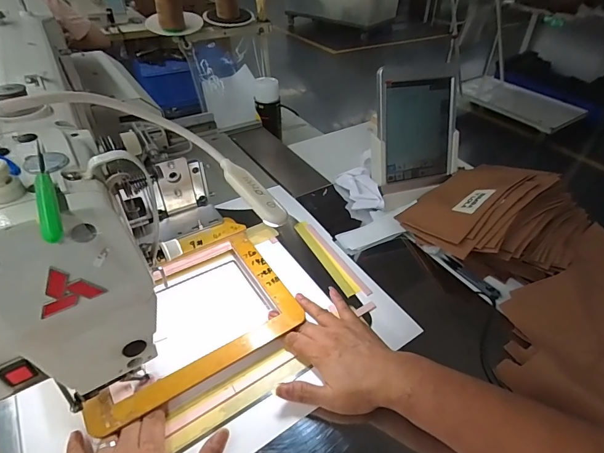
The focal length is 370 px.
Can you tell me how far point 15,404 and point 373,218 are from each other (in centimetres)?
50.7

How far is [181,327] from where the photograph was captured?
475mm

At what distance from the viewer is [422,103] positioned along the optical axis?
61.0 centimetres

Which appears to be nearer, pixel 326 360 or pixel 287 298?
pixel 326 360

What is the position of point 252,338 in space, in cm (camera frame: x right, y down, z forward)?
(-5.5, 13.1, 43.4)

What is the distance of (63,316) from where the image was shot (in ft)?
0.87

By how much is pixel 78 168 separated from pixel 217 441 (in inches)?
10.48

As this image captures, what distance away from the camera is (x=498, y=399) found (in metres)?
0.32

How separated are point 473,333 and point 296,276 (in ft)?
0.92

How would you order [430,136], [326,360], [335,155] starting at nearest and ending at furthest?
[326,360]
[430,136]
[335,155]

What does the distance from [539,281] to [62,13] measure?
1.83m

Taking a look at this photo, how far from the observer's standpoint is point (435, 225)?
544 millimetres

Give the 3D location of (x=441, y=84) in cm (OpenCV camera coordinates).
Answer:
(23.5, -23.9, 59.4)

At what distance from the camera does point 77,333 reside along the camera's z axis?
0.29 m

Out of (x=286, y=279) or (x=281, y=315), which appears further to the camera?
(x=286, y=279)

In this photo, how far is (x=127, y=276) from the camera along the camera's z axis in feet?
0.90

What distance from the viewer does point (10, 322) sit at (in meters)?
0.25

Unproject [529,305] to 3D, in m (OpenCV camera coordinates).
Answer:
(0.352, 0.123, 0.533)

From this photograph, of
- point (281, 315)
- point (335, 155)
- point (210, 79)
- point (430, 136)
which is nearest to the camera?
point (281, 315)

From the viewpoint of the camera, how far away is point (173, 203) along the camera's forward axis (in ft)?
1.89

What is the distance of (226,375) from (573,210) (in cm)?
58.3

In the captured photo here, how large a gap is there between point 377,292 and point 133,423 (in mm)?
315

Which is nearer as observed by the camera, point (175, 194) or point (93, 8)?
point (175, 194)
